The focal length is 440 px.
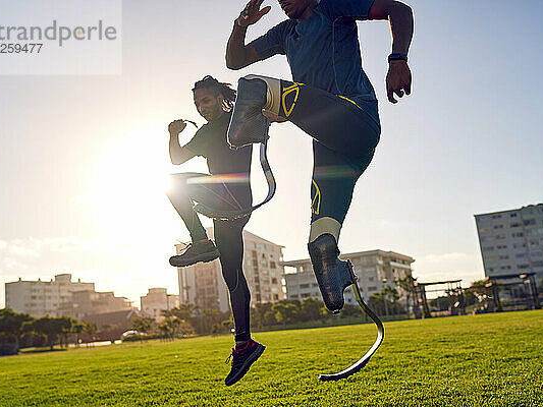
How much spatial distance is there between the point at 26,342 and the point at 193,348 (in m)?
67.9

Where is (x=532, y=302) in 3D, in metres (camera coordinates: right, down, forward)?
(32.17, 12.25, 54.38)

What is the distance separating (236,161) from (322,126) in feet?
3.95

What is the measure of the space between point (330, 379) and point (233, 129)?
1.45 metres

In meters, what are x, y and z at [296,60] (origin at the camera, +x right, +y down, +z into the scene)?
(0.16, -0.89, 2.76)

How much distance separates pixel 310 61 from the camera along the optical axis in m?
2.66

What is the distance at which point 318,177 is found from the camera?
8.40 feet

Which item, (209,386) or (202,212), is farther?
(209,386)

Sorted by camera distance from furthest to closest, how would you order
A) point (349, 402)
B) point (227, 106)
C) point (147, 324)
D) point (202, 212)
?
point (147, 324) → point (349, 402) → point (227, 106) → point (202, 212)

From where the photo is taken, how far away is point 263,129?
7.77 ft

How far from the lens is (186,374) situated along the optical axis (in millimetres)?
10152

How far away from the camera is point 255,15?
2.85 metres

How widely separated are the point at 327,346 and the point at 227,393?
8434 mm

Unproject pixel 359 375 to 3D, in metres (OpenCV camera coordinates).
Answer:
(1.47, 2.89, 7.40)

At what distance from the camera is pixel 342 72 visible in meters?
2.53

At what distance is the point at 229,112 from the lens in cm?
340

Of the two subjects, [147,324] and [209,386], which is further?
[147,324]

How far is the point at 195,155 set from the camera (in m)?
3.54

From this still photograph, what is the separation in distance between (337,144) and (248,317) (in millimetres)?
1677

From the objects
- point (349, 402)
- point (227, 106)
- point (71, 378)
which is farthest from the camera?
point (71, 378)

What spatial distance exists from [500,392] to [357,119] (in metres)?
4.68

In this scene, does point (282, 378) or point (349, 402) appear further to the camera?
point (282, 378)

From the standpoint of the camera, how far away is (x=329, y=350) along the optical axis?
13.1 metres
